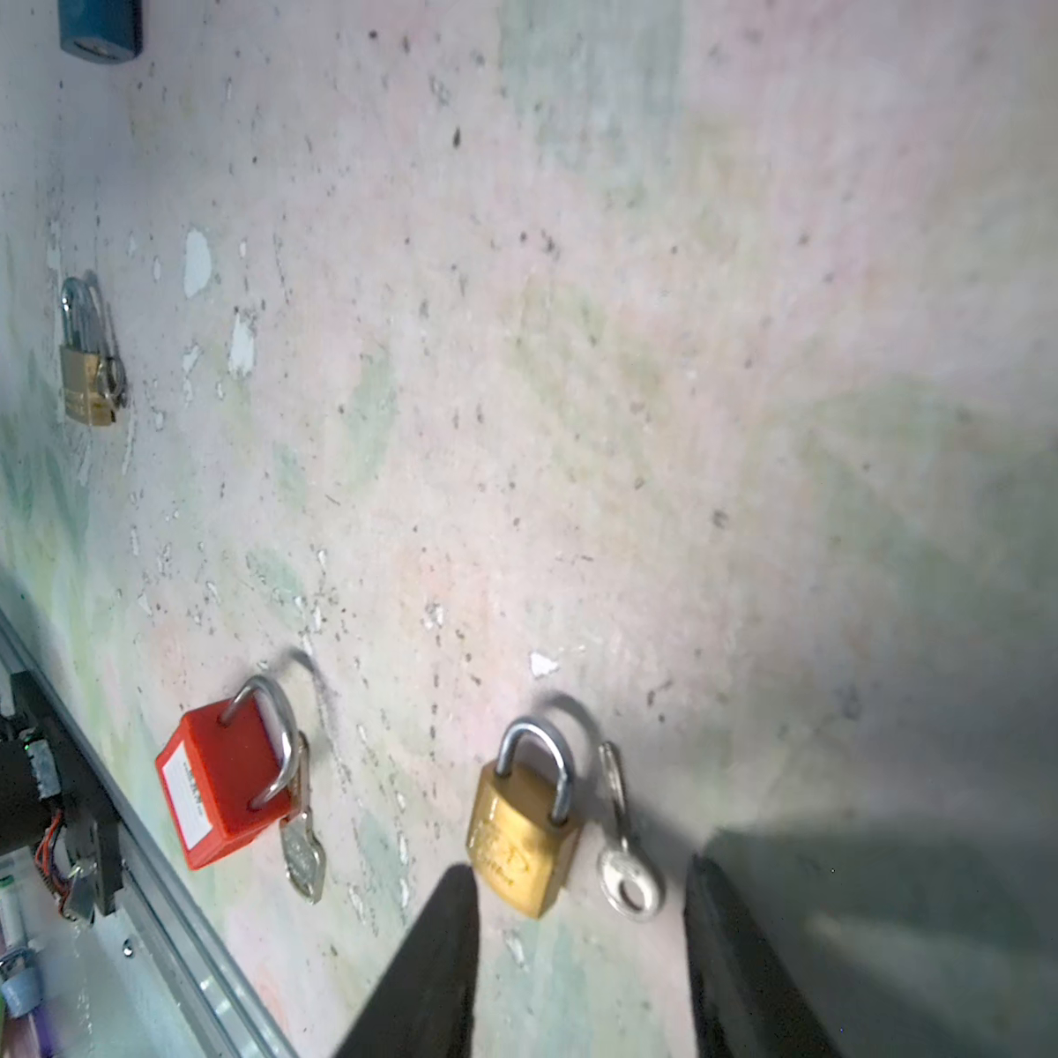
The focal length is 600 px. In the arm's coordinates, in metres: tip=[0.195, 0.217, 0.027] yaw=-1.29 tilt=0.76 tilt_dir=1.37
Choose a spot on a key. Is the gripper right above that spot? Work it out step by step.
Key: pixel (630, 876)
Spot straight below the gripper: (622, 848)
Offset right in the image ~ 0.001 m
Offset up in the image ~ -0.004 m
Image right, in the arm's axes = (cos(yaw), sin(yaw)) = (cos(-1.29), sin(-1.29)) = (0.277, -0.961)
Image up, in the arm's axes = (-sin(yaw), cos(yaw)) = (0.961, 0.277)
Move = offset right * image right + offset up * image up = 0.001 * (0.277, -0.961) + (-0.004) * (0.961, 0.277) = (-0.004, -0.002) m
New position = tip + move = (0.195, 0.217) + (-0.004, -0.002) = (0.191, 0.215) m
Length of the move = sqrt((-0.004)**2 + (-0.002)**2) = 0.004 m
Lined up (within 0.02 m)? 0.004 < 0.02, so yes
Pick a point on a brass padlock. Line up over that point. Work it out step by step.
Brass padlock: pixel (524, 839)
Spot straight below the gripper: (622, 848)
Offset right in the image ~ -0.016 m
Offset up in the image ~ -0.001 m
Image right, in the arm's axes = (cos(yaw), sin(yaw)) = (cos(-1.29), sin(-1.29)) = (0.277, -0.961)
Image up, in the arm's axes = (-sin(yaw), cos(yaw)) = (0.961, 0.277)
Move = offset right * image right + offset up * image up = -0.016 * (0.277, -0.961) + (-0.001) * (0.961, 0.277) = (-0.005, 0.015) m
New position = tip + move = (0.195, 0.217) + (-0.005, 0.015) = (0.190, 0.232) m
Length of the move = sqrt((-0.005)**2 + 0.015**2) = 0.016 m
Already lined up (within 0.02 m)? 0.016 < 0.02, so yes
